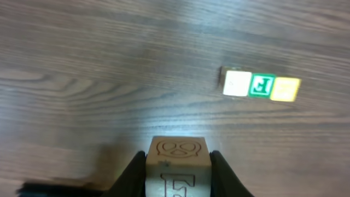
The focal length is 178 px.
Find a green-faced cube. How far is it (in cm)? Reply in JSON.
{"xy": [261, 86], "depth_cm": 21.6}
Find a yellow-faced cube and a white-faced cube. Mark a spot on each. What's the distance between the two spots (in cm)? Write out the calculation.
Yellow-faced cube: pixel (285, 89), depth ≈ 21.8 cm
White-faced cube: pixel (237, 84), depth ≈ 21.5 cm
Gap across the image ≈ 6.0 cm
Depth gap = 21.8 − 21.5 = 0.3 cm
Distance = √(gap across the image² + depth gap²) = √(6.0² + 0.3²) = 6.0 cm
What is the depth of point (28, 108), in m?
0.26
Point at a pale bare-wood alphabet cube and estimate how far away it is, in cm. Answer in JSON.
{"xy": [177, 163], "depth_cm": 8.0}
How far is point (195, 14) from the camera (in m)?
0.21
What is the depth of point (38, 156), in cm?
29.1
